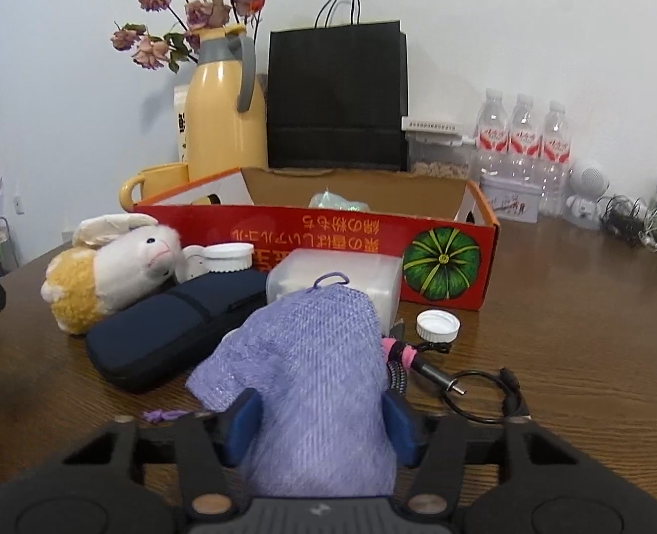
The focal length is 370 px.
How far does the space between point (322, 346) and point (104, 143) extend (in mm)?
1117

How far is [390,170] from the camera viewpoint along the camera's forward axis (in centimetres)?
61.2

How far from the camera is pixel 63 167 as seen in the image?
1014mm

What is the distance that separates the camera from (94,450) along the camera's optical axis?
0.065 metres

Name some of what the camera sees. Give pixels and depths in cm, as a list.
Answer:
- lilac pouch [316, 373]: 12.1 cm
- red box [321, 240]: 28.2 cm

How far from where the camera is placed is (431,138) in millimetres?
544

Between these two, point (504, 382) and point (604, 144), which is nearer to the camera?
point (504, 382)

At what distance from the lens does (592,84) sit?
51.3cm

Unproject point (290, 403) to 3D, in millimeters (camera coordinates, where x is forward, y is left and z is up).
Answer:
(113, 12, -44)

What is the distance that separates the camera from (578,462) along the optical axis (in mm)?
58

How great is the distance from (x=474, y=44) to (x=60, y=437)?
79.8 centimetres

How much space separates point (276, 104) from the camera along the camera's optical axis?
0.637 metres

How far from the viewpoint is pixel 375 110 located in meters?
0.583

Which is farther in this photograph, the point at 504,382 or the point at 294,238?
the point at 294,238

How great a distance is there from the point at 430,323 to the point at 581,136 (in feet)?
2.020

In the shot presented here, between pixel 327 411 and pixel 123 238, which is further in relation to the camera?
pixel 123 238

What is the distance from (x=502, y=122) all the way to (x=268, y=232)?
0.538 m

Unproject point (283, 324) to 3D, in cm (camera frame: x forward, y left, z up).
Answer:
(15.1, 1.9, -2.4)
